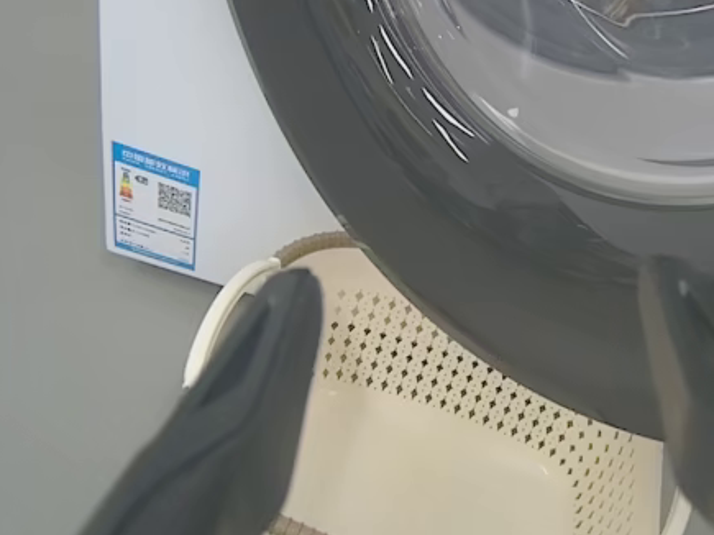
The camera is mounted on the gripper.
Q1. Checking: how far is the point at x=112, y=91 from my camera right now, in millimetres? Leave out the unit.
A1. 544

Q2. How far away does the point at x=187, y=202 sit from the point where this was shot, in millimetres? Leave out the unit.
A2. 591

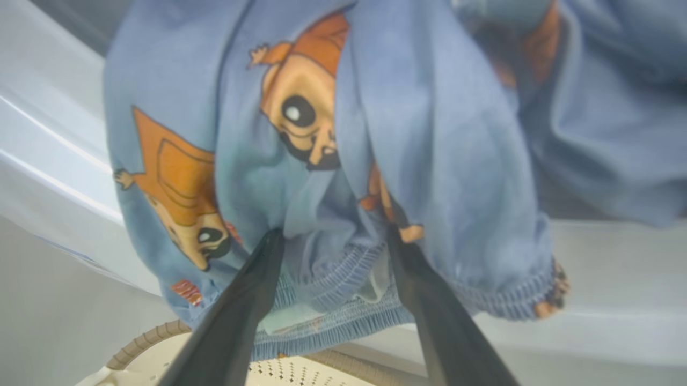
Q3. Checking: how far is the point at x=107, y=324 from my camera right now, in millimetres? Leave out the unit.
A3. 286

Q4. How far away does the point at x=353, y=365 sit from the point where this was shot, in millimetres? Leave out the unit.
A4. 189

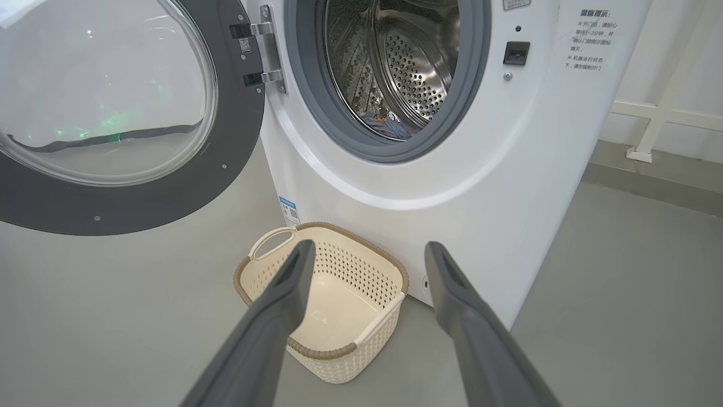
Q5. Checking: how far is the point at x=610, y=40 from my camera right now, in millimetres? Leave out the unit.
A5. 207

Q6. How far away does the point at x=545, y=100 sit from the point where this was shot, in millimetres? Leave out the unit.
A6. 254

